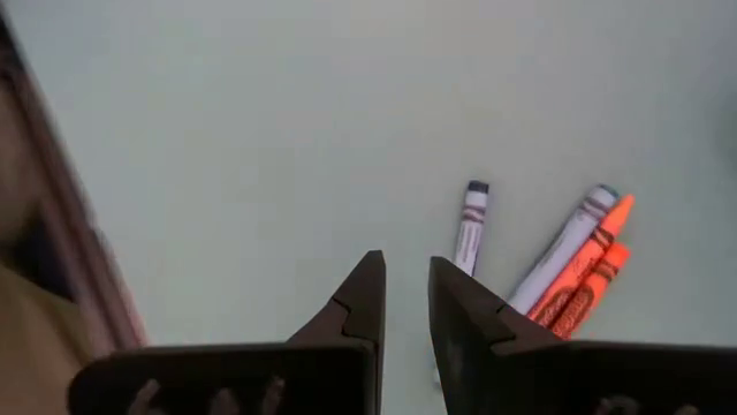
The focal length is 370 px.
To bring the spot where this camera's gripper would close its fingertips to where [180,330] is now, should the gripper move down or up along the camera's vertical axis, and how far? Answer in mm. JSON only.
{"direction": "down", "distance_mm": 38}

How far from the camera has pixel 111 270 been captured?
0.180 m

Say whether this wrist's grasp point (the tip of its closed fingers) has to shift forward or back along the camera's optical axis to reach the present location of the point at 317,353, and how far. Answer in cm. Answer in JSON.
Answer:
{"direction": "back", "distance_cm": 7.4}

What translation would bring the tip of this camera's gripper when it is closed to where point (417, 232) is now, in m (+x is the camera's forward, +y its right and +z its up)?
(0.055, 0.008, 0.009)

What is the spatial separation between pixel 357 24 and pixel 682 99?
0.467 feet

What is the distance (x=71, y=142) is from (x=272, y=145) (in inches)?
4.06

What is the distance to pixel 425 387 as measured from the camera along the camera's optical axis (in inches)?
6.33

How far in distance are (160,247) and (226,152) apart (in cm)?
5.4

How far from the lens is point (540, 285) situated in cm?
15.7

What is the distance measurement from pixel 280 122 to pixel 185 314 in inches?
3.92

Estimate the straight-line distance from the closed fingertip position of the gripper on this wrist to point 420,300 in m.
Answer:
0.061

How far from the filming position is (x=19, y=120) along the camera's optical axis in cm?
18.5

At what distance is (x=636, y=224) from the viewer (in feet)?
0.514

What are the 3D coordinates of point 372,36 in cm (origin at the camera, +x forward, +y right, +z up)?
(16.8, -0.1, 7.8)

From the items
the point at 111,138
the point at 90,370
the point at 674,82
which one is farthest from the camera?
the point at 111,138

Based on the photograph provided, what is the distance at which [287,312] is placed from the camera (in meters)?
0.168

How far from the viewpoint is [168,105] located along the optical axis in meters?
0.179

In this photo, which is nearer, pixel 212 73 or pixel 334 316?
pixel 334 316

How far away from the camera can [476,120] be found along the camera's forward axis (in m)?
0.162

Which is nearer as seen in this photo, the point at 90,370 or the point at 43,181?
the point at 90,370

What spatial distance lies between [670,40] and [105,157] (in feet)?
0.853

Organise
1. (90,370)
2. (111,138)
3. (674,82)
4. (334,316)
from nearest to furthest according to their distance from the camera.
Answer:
1. (90,370)
2. (334,316)
3. (674,82)
4. (111,138)

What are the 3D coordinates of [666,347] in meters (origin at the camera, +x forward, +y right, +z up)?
(0.038, 0.030, -0.014)

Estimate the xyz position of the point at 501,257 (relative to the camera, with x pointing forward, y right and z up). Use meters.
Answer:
(0.162, 0.055, -0.021)

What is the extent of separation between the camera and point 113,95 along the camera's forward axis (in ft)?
0.597

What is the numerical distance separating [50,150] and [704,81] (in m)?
0.301

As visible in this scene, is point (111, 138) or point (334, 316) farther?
point (111, 138)
